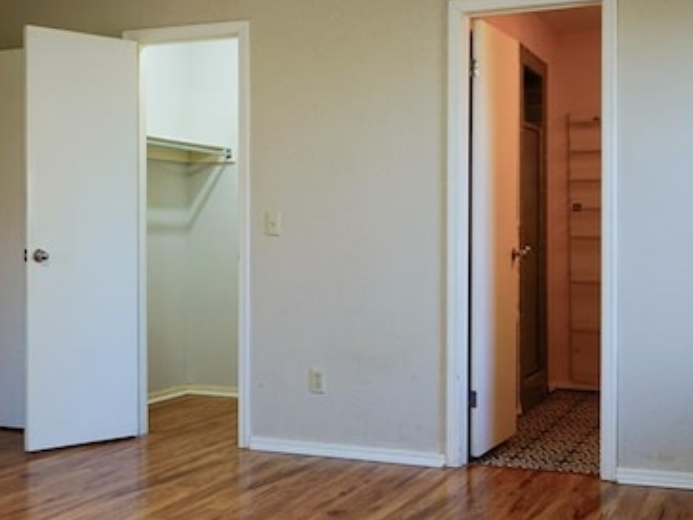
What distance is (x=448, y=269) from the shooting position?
14.6 ft

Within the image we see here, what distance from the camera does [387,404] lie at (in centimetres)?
458

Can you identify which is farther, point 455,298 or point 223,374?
point 223,374

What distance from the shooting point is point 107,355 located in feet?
16.3

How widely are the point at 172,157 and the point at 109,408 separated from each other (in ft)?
6.27

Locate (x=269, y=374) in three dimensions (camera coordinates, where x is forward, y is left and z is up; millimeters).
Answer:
(4820, 372, -550)

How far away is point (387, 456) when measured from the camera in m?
4.56

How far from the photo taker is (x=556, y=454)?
4726mm

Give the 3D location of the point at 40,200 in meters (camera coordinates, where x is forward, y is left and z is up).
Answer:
(4.70, 1.45, 0.28)

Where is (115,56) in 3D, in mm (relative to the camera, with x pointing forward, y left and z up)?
(4957, 1151, 1013)

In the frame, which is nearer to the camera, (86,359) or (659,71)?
(659,71)

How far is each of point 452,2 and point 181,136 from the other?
2.35 meters

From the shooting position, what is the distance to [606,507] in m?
3.76

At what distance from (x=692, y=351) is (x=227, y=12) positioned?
2.63m

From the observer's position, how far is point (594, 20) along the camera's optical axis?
263 inches

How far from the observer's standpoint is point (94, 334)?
193 inches

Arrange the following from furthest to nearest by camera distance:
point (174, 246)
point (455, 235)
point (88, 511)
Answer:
1. point (174, 246)
2. point (455, 235)
3. point (88, 511)

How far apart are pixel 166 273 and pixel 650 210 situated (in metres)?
3.22

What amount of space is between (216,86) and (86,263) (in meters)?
1.92

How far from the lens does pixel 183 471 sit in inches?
170

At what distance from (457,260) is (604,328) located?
0.69 meters

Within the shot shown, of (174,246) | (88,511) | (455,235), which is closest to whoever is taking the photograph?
(88,511)

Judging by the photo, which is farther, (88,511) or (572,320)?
(572,320)
